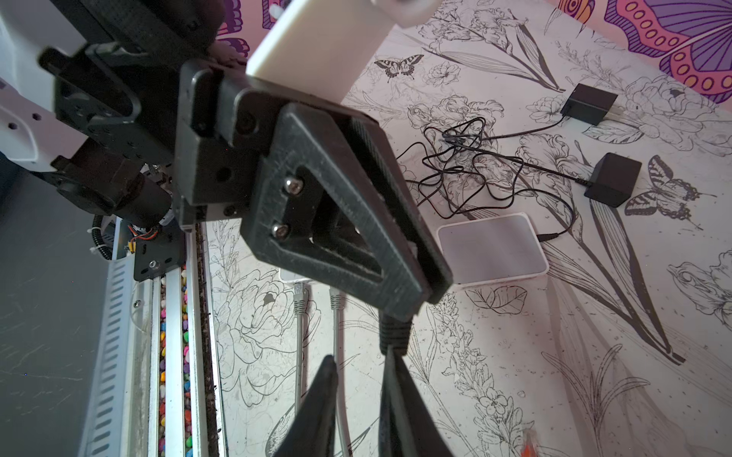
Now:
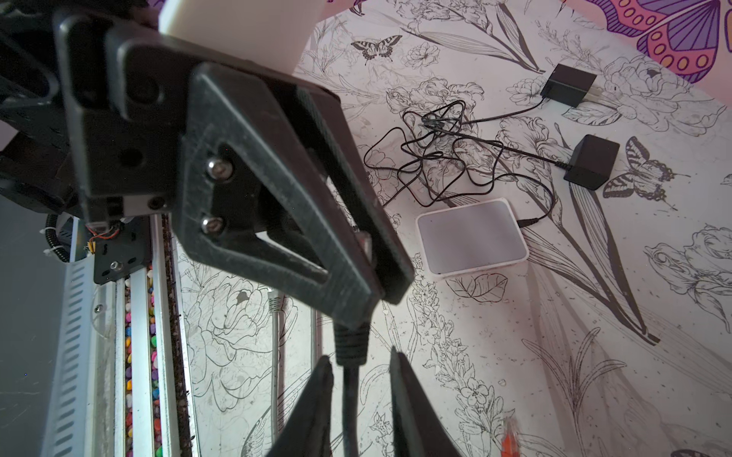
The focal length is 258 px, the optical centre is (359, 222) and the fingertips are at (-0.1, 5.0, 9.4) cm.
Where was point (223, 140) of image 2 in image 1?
[302, 163]
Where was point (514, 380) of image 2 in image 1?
[533, 392]
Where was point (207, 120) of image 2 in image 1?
[290, 147]
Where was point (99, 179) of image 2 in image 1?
[200, 191]
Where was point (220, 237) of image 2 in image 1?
[285, 241]
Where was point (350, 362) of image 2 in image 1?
[396, 353]
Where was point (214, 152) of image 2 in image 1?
[293, 173]
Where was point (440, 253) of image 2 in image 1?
[461, 264]
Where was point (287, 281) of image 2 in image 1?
[345, 280]
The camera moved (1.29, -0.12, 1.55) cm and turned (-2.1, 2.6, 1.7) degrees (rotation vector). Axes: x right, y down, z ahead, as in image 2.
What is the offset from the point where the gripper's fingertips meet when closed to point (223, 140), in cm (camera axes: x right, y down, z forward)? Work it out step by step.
Same point in image 1: (302, 163)
Lens distortion: small
Without the rotation = (302, 163) rotated by (2.1, -2.6, -1.7) degrees = (287, 154)
Parallax in x = 287 − 223 = 64 px
Pixels from centre = 287 − 359 = -72 px
Depth = (focal length × move right − pixels from centre × move ahead) ÷ parallax = (258 × 1.29 − (-72) × 1.55) ÷ 64 = (332.82 − (-111.6)) ÷ 64 = 444.42 ÷ 64 = 6.9 cm
Right of the camera = (x − centre x) × depth ÷ focal length = (223 − 359) × 6.9 ÷ 258 = -3.6 cm
Down from the camera = (y − centre y) × depth ÷ focal length = (140 − 222) × 6.9 ÷ 258 = -2.2 cm
From the fingertips = (right, down, depth) − fingertips = (-3.6, -2.2, 6.9) − (-0.1, 5.0, 9.4) = (-3.5, -7.2, -2.5) cm
Is that point where the fingertips would close? no
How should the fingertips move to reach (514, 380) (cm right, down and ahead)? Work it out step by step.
Same point in image 1: (533, 392)
Lens distortion: small
Without the rotation = (533, 392) rotated by (2.1, -2.6, -1.7) degrees = (517, 369)
Parallax in y = 369 − 380 = -11 px
Pixels from centre = 369 − 222 = 147 px
Depth = (focal length × move down − pixels from centre × move ahead) ÷ parallax = (258 × (-0.12) − 147 × 1.55) ÷ (-11) = (-30.96 − 227.85) ÷ (-11) = -258.81 ÷ (-11) = 23.5 cm
Right of the camera ≈ 14.1 cm
Down from the camera ≈ 13.5 cm
From the fingertips = (right, down, depth) − fingertips = (14.1, 13.5, 23.5) − (-0.1, 5.0, 9.4) = (14.2, 8.5, 14.1) cm
Is that point where the fingertips would close? no
